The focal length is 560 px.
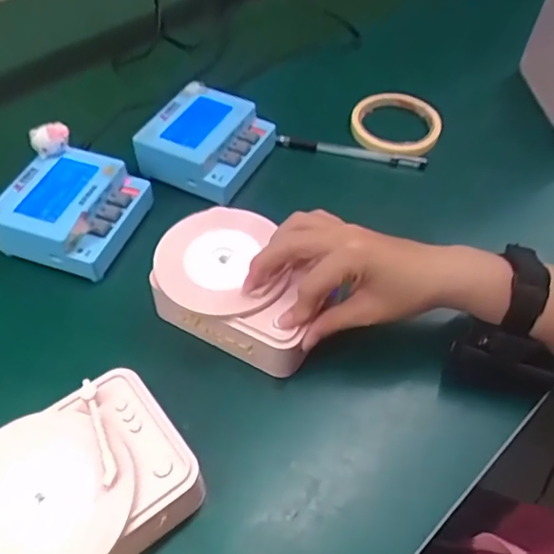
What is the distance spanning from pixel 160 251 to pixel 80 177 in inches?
4.88

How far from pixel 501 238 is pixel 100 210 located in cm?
41.8

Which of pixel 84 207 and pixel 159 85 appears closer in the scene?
pixel 84 207

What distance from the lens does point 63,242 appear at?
44.0 cm

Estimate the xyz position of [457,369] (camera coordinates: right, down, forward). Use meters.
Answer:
(0.129, 0.066, 0.404)

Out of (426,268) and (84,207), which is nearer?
(426,268)

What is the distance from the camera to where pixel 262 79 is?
2.846 feet

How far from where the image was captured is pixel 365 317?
38.5 centimetres

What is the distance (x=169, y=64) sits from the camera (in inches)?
27.91

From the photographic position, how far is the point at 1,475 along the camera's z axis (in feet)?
1.058

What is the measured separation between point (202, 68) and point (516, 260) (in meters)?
0.497

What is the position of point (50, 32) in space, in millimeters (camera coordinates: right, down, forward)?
(-333, -360, 829)

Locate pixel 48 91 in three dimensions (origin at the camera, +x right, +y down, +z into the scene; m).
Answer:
(-0.282, -0.230, 0.698)

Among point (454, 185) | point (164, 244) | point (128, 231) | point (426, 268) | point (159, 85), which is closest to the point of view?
point (426, 268)

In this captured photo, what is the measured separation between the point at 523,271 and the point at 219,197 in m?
0.272

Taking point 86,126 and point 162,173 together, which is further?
point 86,126

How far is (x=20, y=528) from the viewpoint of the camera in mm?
307

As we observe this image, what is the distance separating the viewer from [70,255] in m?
0.448

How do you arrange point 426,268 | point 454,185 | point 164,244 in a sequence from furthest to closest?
1. point 454,185
2. point 164,244
3. point 426,268

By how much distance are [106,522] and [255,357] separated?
0.477ft

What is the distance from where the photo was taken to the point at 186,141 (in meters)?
0.510

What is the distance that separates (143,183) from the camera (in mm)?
499
